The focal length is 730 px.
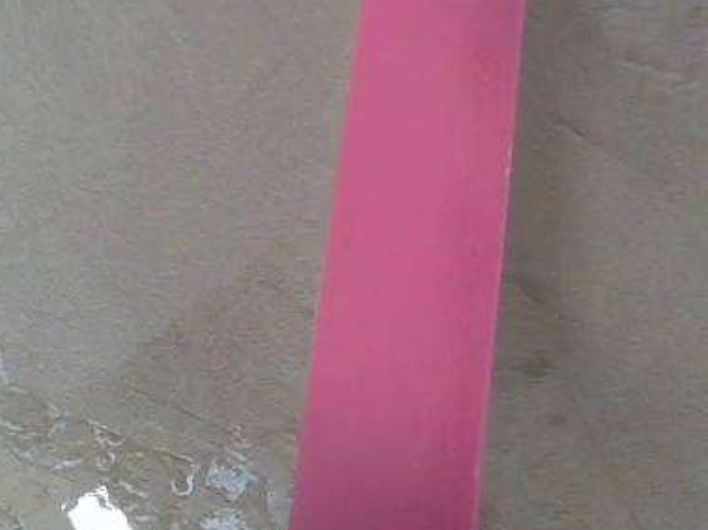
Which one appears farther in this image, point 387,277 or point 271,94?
point 271,94

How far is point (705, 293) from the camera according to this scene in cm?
12.5

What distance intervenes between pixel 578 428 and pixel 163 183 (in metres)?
0.084

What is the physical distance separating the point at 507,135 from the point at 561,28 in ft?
0.160

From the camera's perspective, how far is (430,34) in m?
0.094

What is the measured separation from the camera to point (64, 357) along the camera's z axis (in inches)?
5.08

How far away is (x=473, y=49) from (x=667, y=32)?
0.184 feet

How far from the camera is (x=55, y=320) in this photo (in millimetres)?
130

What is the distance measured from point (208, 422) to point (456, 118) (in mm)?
68

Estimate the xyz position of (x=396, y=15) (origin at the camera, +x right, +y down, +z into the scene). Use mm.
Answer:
(5, -31, 95)

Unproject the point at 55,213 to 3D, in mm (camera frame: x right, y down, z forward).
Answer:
(-54, -9, 132)

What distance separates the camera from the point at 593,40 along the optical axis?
13.1 centimetres

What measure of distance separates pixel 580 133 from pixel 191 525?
0.316 ft

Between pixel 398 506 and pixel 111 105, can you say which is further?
pixel 111 105

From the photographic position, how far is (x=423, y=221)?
0.299 ft

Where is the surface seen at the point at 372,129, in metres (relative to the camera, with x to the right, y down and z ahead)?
(0.002, -0.017, 0.095)

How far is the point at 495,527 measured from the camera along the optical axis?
121 millimetres

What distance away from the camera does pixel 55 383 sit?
0.128 meters

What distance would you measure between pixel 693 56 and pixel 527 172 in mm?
36

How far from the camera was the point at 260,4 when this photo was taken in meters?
0.136
